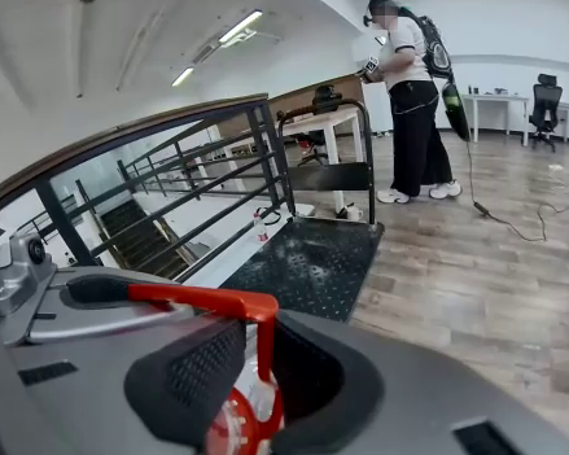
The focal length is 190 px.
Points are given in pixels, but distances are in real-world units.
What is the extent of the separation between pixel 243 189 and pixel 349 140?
3.002 metres

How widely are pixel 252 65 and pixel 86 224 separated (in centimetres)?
569.4

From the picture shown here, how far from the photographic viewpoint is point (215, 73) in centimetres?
481.8

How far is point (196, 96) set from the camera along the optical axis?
563.2cm

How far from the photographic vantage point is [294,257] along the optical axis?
3.196ft

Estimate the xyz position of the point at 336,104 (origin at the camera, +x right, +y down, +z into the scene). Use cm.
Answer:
(25.8, -57.3, 82.6)

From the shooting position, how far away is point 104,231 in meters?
3.896

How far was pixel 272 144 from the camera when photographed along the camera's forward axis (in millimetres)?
1282

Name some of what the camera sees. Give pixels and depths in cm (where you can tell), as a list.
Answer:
- cart (311, 250): 98.6 cm
- person (408, 101)

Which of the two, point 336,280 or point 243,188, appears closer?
point 336,280

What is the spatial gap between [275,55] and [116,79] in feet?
14.127

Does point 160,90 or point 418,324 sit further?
point 160,90

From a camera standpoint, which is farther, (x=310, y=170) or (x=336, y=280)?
(x=310, y=170)

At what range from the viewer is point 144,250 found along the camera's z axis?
4134 mm

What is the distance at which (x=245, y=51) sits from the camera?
157.91 inches

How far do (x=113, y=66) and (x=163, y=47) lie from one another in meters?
1.357

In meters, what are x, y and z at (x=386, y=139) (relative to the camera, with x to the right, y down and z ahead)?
(1.942, -1.603, 3.317)

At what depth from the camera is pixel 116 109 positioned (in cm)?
380.0
